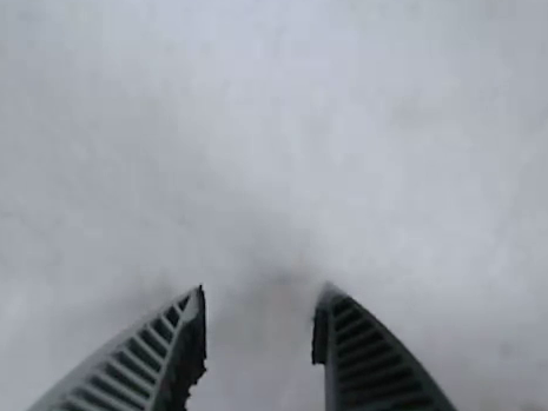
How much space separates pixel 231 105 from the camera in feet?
0.36

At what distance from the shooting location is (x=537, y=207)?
4.83 inches

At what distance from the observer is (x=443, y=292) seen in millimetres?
125

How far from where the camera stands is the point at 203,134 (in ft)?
0.37

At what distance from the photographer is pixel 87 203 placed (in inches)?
4.42

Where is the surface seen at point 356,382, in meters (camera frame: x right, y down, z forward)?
(0.013, 0.029, 0.090)

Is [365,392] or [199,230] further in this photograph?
[199,230]

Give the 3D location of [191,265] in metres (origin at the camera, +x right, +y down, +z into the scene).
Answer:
(-0.018, 0.013, 0.118)

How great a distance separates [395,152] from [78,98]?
6.7 centimetres

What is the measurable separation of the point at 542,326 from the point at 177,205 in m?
0.09

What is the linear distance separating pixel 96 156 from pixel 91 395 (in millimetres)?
48

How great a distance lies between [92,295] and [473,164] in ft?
0.29

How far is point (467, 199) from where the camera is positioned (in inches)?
4.75

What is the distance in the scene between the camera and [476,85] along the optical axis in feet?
0.38

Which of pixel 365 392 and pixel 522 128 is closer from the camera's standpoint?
pixel 365 392

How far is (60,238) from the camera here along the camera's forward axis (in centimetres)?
11.3

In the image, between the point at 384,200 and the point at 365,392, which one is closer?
the point at 365,392

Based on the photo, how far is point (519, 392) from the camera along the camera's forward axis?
13.3 centimetres

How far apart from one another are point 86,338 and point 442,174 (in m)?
0.09

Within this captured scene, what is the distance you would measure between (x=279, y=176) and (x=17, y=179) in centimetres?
5.6

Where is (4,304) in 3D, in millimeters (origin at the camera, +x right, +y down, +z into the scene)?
(-60, 22, 115)
